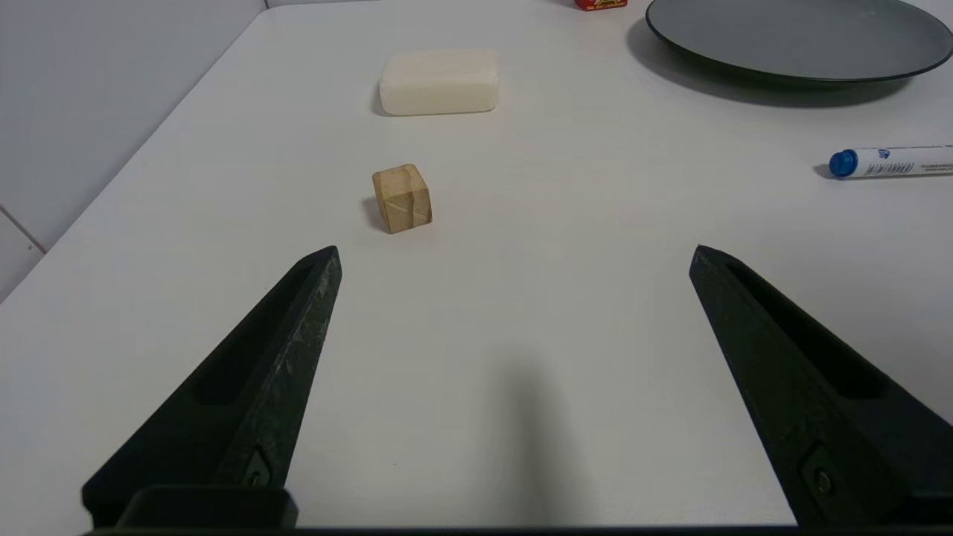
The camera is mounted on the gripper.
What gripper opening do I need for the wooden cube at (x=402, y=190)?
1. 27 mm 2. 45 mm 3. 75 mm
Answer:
1
